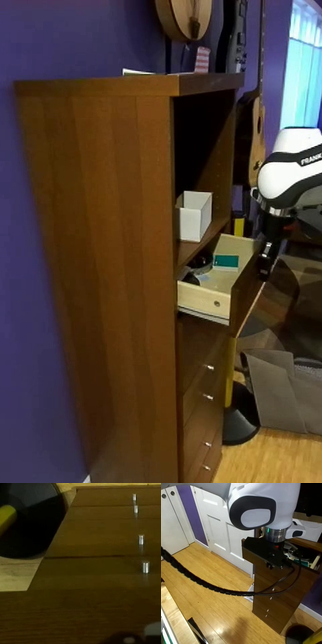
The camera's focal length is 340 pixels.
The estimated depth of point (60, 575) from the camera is 54.2 centimeters.
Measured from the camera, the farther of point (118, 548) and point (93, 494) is point (93, 494).
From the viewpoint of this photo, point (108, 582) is 50.6 centimeters away.
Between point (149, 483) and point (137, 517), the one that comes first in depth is point (137, 517).
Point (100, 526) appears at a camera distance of 76.1 centimeters.
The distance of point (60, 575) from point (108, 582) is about 8.1 centimeters.
